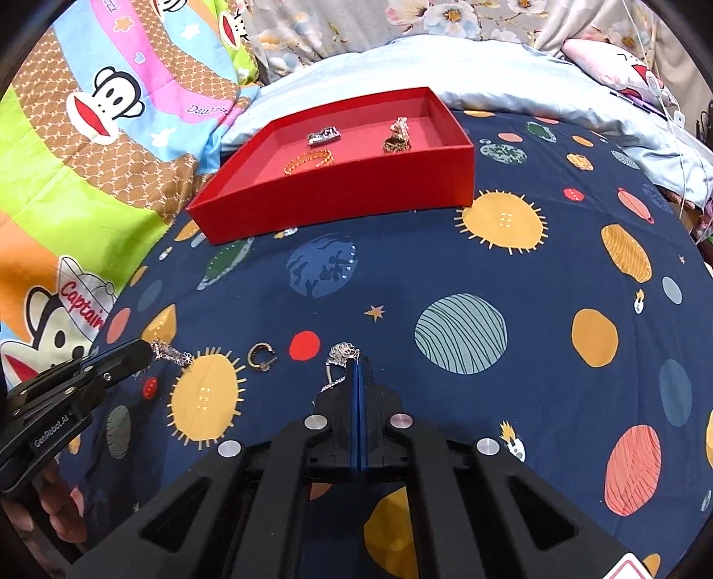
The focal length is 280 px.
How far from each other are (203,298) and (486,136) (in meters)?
0.342

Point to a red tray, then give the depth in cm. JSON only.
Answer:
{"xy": [338, 196], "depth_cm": 19.1}

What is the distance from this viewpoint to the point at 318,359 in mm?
147

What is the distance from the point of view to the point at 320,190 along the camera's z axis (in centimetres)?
18.7

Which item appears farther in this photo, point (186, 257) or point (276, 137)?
point (276, 137)

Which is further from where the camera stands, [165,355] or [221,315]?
[221,315]

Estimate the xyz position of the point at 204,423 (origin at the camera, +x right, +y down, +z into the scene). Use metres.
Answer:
(-0.094, 0.076, 0.138)

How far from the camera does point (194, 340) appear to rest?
17.9 centimetres

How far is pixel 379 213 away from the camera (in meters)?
0.201

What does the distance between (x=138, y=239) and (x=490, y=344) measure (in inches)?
17.22

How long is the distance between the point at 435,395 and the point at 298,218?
165 millimetres

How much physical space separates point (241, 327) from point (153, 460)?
121 mm

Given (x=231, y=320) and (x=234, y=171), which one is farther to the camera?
(x=234, y=171)

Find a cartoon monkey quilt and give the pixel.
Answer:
[111, 111]

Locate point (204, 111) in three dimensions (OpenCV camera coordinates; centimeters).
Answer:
(-35.6, -43.7, 45.6)

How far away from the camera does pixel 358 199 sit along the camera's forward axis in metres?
0.191

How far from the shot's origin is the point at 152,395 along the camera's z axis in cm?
15.8

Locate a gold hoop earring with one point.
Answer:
(262, 355)

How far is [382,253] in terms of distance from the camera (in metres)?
0.180

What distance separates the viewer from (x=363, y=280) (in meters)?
0.171
